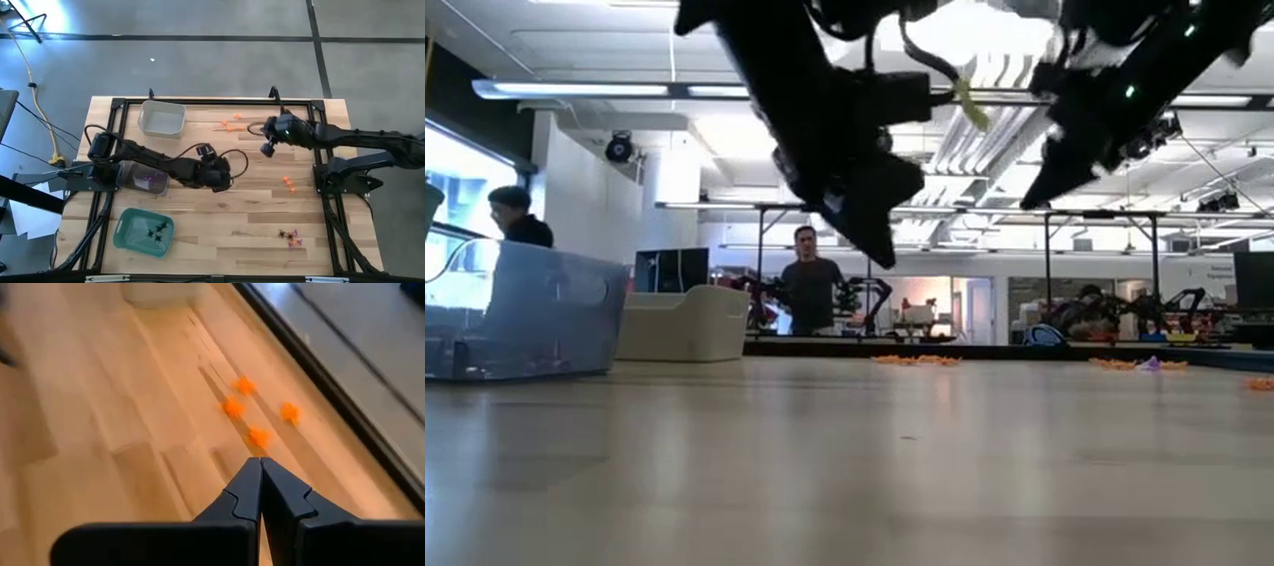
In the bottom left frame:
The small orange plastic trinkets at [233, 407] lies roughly 8.5 in from the fingertips.
